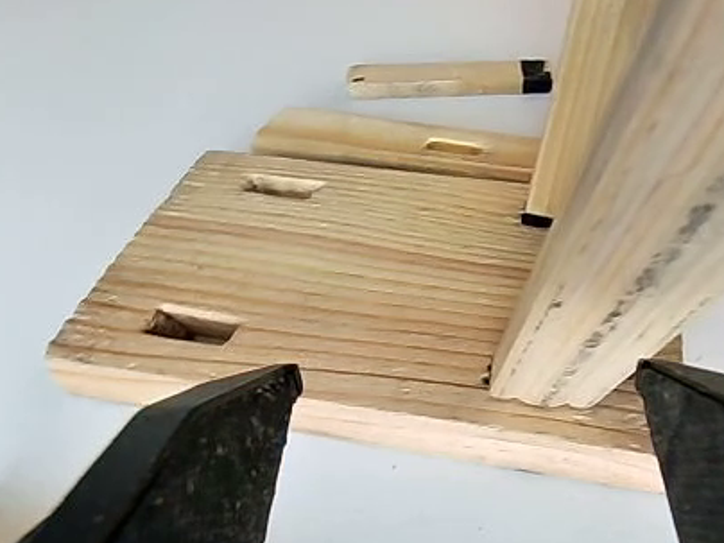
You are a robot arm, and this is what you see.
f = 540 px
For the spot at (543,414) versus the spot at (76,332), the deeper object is the spot at (76,332).
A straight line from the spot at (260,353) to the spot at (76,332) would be 7 cm long.
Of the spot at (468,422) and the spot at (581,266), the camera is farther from the spot at (468,422).
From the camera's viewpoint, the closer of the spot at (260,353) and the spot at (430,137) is the spot at (260,353).
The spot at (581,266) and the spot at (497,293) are 11 cm apart.
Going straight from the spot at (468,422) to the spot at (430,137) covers 18 cm.
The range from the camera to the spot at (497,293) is 21 cm.
